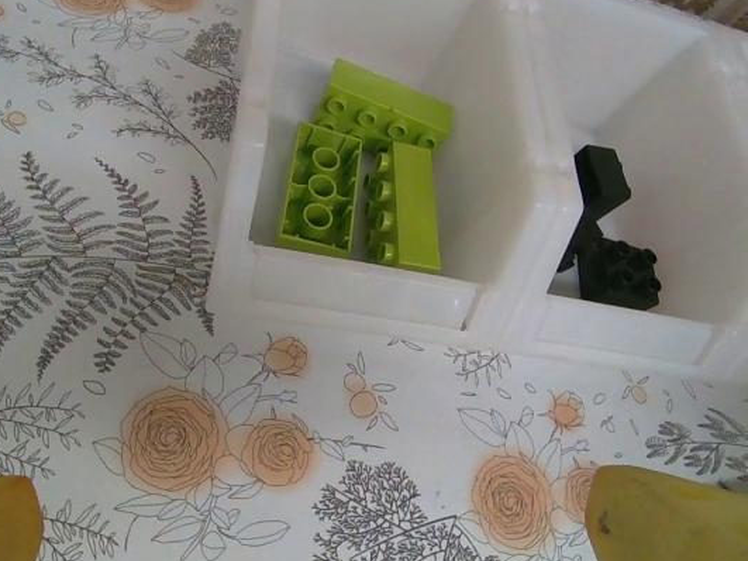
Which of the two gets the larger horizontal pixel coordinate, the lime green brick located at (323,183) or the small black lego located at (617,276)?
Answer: the small black lego
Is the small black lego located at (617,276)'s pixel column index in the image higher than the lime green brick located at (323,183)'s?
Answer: yes
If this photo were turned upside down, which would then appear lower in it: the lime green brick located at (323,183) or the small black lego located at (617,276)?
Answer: the lime green brick
